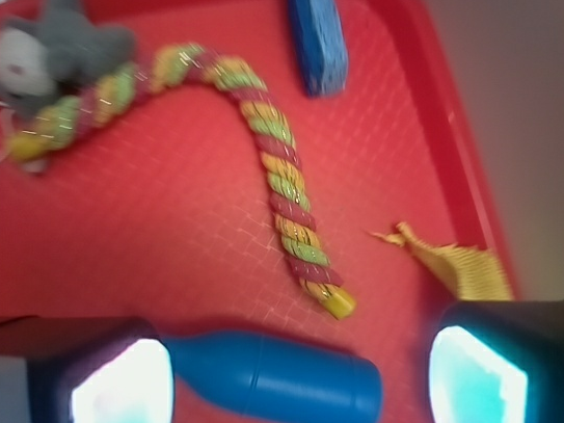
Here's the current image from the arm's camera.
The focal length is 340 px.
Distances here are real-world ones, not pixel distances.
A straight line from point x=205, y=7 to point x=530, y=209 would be 224 millimetres long.
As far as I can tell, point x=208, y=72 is 169 millimetres from the camera.
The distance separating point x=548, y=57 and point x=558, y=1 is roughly 58 millimetres.
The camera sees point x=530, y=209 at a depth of 200 millimetres.
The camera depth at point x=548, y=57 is 218 millimetres.
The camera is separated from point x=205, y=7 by 186 millimetres.
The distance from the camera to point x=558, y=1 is 229 millimetres.
